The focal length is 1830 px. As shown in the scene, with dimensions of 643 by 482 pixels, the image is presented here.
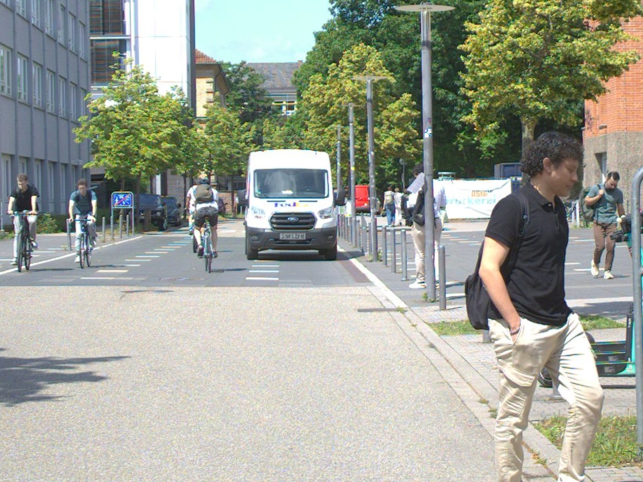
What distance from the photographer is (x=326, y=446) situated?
11.0 m

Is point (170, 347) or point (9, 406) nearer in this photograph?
point (9, 406)

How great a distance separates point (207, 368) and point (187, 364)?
1.33ft

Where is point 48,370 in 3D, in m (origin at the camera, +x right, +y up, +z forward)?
(-2.26, -1.07, 15.18)

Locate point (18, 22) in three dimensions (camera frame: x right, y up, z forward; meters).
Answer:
(-11.88, 8.50, 71.56)

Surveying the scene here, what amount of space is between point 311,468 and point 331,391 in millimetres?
3677

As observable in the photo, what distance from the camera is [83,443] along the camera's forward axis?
11.1m

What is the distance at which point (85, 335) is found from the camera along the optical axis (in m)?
18.7

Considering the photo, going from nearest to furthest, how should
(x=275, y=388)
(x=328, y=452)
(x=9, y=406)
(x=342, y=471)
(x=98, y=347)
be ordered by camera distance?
(x=342, y=471) → (x=328, y=452) → (x=9, y=406) → (x=275, y=388) → (x=98, y=347)

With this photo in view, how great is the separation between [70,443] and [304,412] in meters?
2.09

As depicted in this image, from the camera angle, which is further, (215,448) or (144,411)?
(144,411)

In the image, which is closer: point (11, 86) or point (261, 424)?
point (261, 424)

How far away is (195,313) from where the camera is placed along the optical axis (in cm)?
2205

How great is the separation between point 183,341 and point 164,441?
687 centimetres

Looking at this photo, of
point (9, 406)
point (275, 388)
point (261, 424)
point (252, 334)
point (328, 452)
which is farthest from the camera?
point (252, 334)

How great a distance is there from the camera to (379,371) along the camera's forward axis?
15.2 metres

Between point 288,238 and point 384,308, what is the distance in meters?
16.6

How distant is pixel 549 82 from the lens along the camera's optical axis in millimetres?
18787

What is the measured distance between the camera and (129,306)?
23.3 metres

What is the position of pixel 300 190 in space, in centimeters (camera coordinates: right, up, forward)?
(-46, 112, 4039)

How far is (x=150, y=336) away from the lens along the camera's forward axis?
61.9ft

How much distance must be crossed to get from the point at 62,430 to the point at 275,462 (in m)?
1.96

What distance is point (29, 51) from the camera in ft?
244
